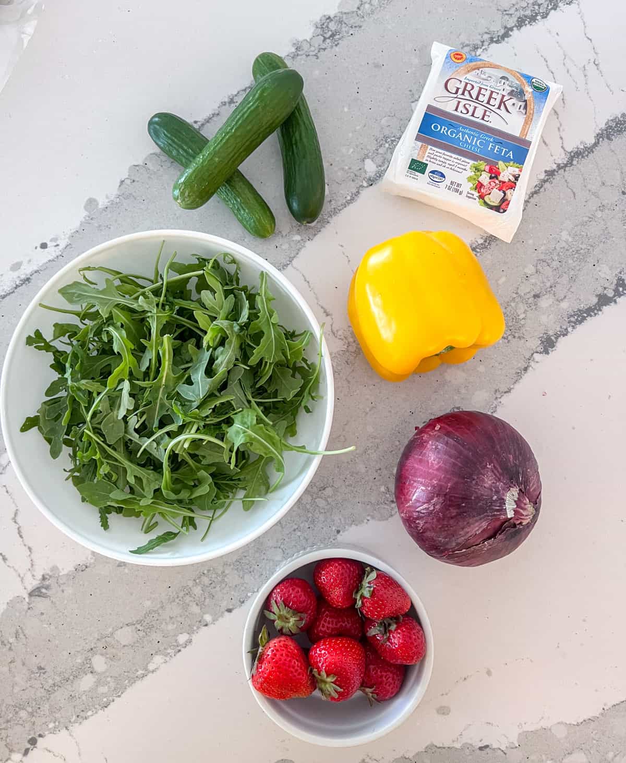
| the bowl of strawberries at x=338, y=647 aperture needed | 118mm |
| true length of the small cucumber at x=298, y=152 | 107mm |
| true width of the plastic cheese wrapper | 83mm |
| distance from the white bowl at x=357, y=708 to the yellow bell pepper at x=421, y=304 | 253mm |
